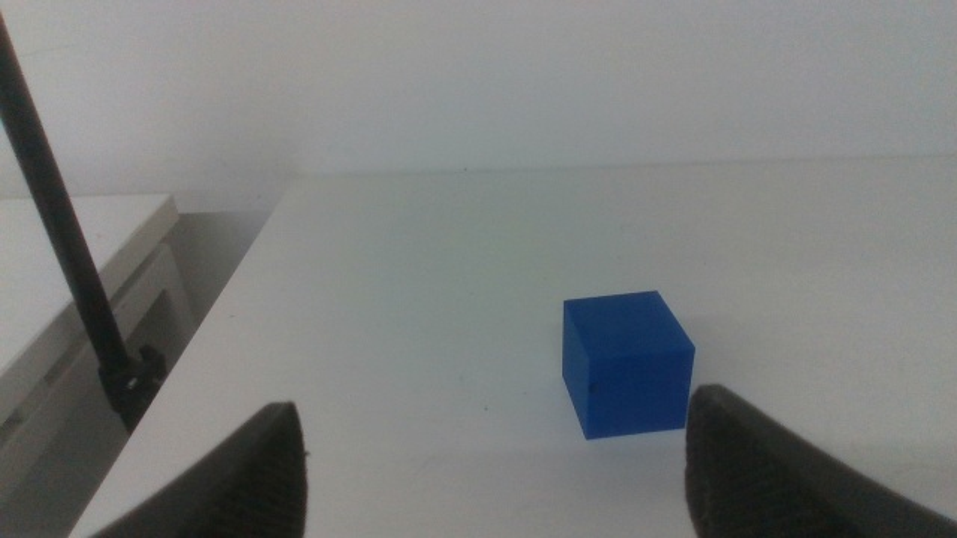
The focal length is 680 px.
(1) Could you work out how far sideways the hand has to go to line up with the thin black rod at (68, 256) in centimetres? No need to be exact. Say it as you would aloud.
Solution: Left: twenty-seven centimetres.
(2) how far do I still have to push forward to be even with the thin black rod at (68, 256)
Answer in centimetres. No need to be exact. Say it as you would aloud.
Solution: Thirty-two centimetres.
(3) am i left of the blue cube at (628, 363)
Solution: Yes.
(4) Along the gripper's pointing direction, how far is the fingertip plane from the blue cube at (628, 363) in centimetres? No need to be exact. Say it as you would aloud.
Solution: Seventeen centimetres.
